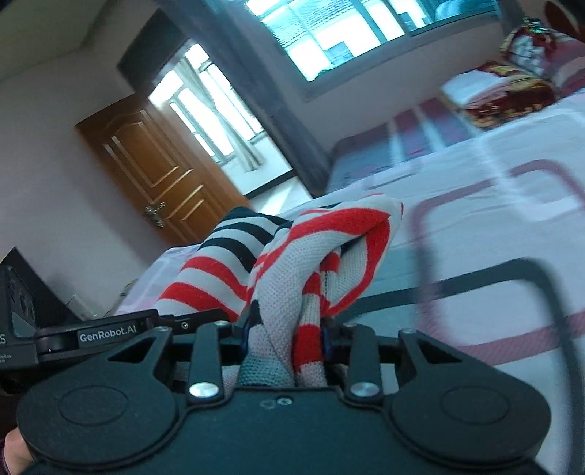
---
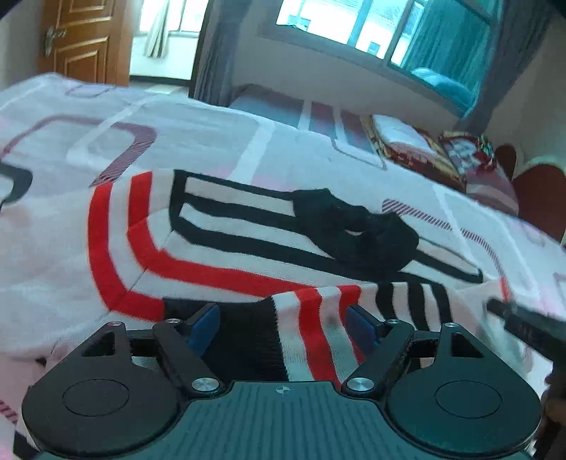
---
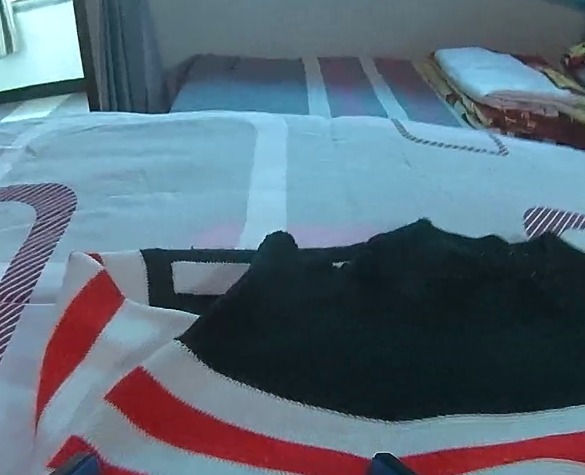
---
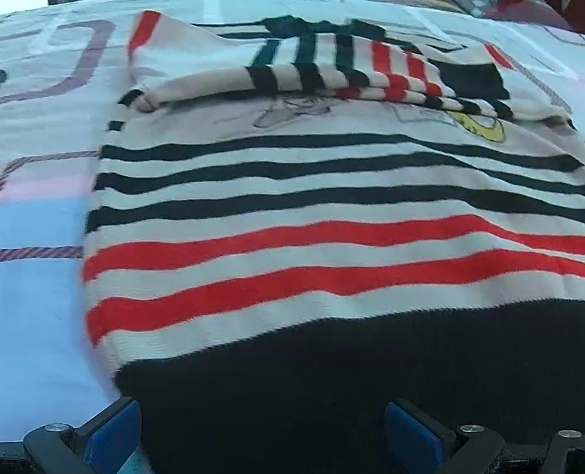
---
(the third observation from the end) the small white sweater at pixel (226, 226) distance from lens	0.22 m.
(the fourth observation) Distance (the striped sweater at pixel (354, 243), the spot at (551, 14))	1.83 m.
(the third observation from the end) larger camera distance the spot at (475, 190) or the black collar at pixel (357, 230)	The spot at (475, 190).
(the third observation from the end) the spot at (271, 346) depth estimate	0.16 m.
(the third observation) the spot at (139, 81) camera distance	1.66 m.
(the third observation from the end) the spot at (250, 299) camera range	0.18 m.
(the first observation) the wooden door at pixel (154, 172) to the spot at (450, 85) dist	2.12 m.
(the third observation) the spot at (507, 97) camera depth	1.17 m.
